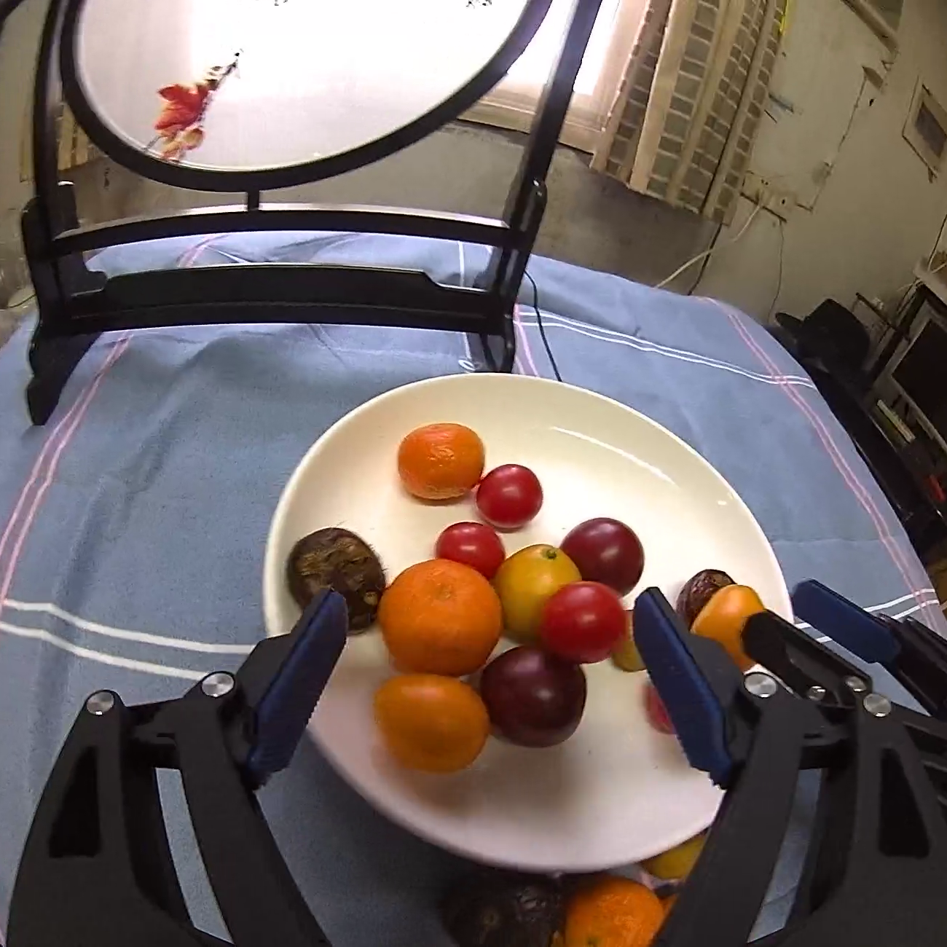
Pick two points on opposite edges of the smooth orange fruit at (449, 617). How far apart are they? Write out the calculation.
Real span ≈ 4.4 cm
Edge pixels: (379, 610), (501, 623)
Span in the image = √((501 - 379)² + (623 - 610)²) = 123 px
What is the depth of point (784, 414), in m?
0.40
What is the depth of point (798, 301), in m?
1.02
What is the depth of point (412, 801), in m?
0.11
